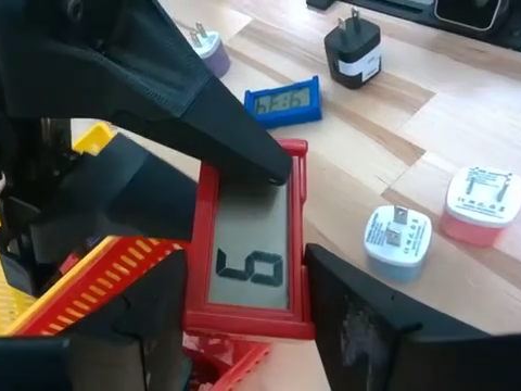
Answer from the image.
**Question:** If motion from the grey display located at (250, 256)'s position to the white adapter located at (399, 227)'s position continued one more equal step, would it end up to the right or left of the white adapter located at (399, 227)?
**Answer:** Right.

**Question:** Were the white adapter located at (399, 227) exchanged with an item placed at the very middle of the picture, in which direction, right or left, would the item be carried?
**Answer:** Right.

**Question:** If a person looks straight into the lens, is the black adapter located at (351, 42) on their left side relative to the grey display?
**Answer:** Yes.

**Question:** To set a cup down right next to the black adapter located at (351, 42), which side of the image should it go on, right or left?
**Answer:** Right.

**Question:** After applying np.flipud to the image, which would appear higher, the black adapter located at (351, 42) or the white adapter located at (399, 227)?
**Answer:** The white adapter.

